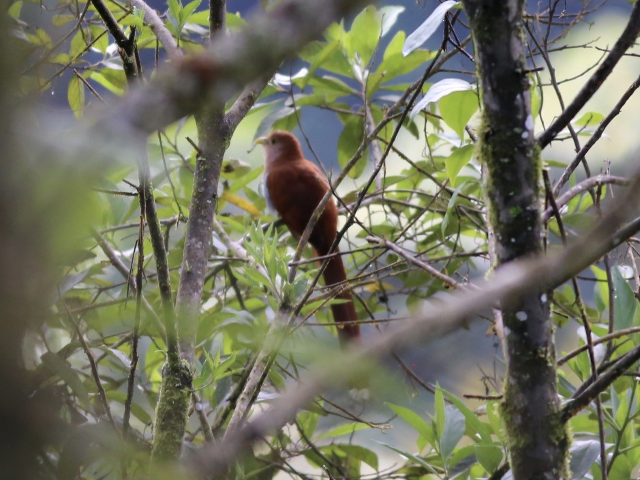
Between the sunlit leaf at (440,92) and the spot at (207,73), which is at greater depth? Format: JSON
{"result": "sunlit leaf at (440,92)"}
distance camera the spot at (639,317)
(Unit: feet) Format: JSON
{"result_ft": 5.7}
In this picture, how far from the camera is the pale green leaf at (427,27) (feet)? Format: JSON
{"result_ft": 5.4}
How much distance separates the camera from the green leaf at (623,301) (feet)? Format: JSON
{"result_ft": 5.7}
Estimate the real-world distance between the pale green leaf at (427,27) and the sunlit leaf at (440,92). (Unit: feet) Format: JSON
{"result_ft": 0.4}
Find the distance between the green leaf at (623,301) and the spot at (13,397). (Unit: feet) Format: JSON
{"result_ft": 3.9}
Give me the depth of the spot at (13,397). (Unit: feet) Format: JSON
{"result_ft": 3.2}
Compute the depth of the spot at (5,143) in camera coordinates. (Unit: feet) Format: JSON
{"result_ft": 3.1}
